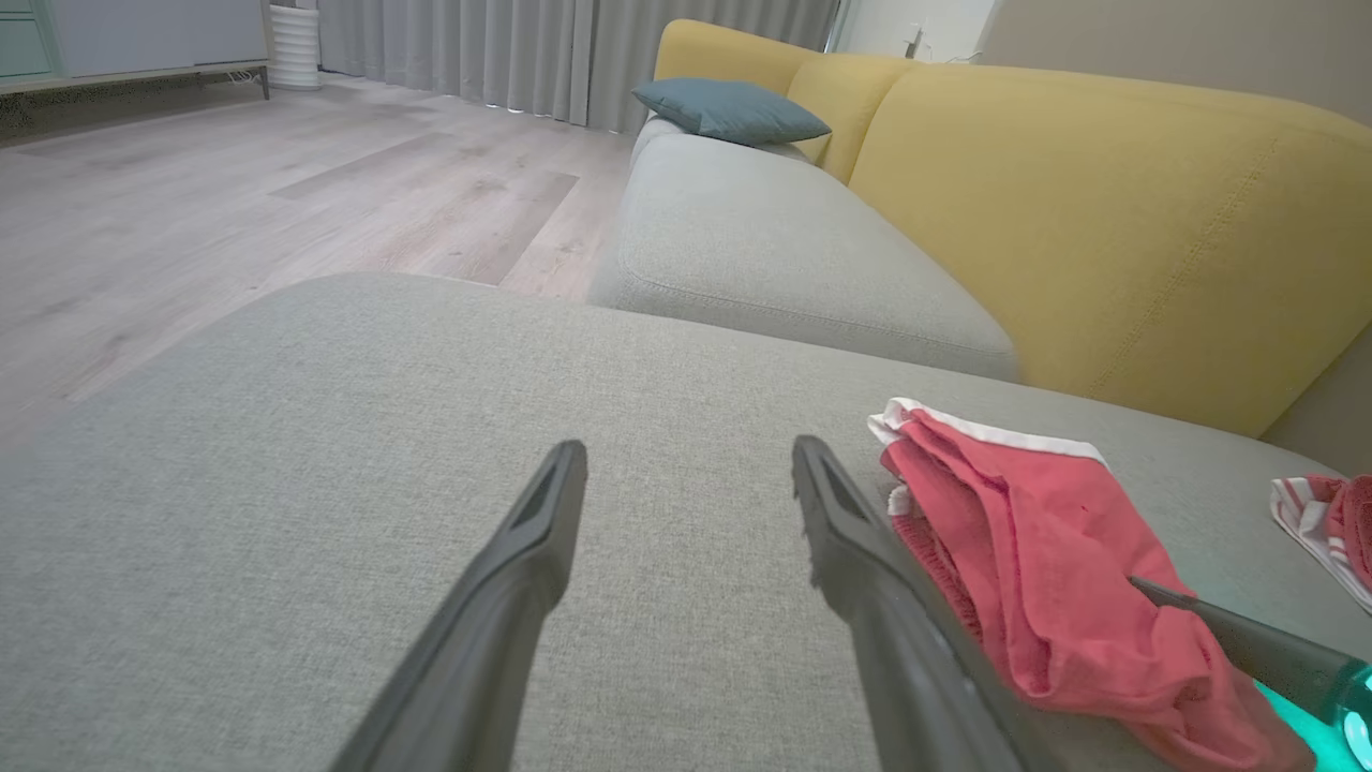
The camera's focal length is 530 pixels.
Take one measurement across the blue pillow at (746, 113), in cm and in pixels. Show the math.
Actual size ≈ 65.9 cm
Opposite edges: (634, 89), (830, 132)
Size in the image = √((830 − 634)² + (132 − 89)²) = 201 px
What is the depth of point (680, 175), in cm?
96.8
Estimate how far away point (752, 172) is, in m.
1.09
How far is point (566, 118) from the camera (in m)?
3.36
